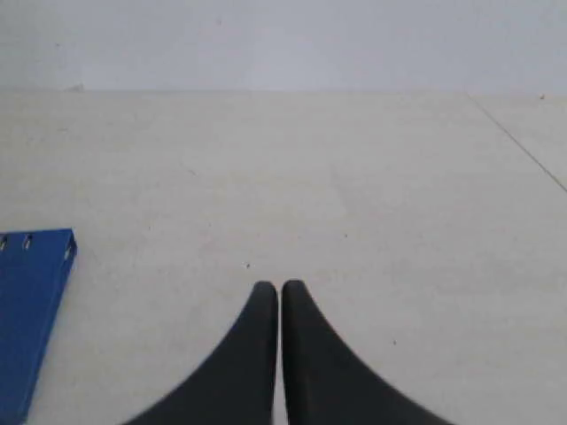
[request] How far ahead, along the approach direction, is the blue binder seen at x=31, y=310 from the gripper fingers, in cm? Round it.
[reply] 17 cm
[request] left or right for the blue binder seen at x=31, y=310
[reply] left
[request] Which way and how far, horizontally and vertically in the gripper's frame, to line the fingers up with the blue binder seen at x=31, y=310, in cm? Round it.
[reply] 18 cm left; 12 cm down
